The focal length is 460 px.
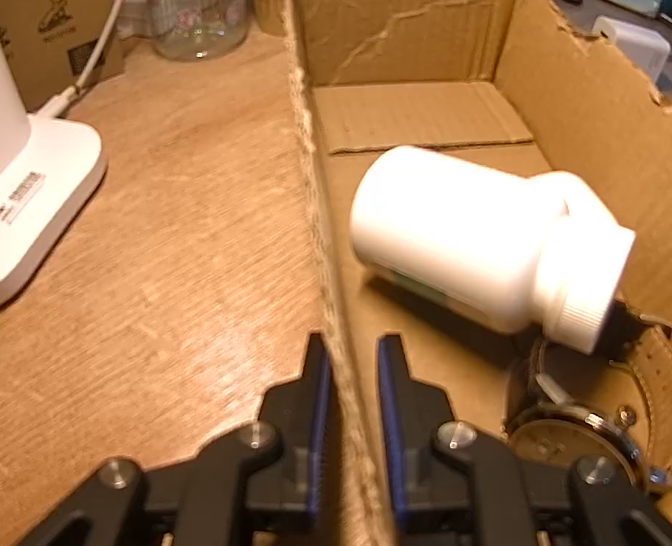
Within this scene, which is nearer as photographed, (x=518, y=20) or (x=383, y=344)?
(x=383, y=344)

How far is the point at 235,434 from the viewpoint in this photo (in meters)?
0.08

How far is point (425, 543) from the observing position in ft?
0.35

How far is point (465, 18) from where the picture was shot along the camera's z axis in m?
0.20

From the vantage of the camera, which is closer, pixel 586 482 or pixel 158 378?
pixel 586 482

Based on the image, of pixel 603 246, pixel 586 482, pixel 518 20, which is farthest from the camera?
pixel 518 20

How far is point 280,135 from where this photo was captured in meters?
0.20

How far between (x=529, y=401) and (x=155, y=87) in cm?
23.3

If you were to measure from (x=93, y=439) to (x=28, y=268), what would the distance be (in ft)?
0.23

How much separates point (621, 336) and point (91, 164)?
21.2 centimetres

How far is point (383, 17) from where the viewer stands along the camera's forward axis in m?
0.19

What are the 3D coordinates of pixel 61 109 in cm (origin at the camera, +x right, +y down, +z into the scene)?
(-14.6, -8.3, 19.6)

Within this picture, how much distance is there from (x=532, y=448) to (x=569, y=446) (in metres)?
0.01

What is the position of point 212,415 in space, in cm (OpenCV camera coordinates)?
(-3.6, 4.2, 12.5)

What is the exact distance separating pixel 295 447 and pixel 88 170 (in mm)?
145

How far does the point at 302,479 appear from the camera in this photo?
75mm

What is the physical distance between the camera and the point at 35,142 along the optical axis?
171 mm

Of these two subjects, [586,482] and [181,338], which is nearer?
[586,482]

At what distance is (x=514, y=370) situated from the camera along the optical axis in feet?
0.42

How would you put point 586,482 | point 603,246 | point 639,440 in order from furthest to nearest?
point 639,440 → point 603,246 → point 586,482

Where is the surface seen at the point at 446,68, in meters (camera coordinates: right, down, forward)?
(0.060, -0.109, 0.220)

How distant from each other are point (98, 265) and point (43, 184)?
47mm

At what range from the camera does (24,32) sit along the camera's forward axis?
6.70 inches
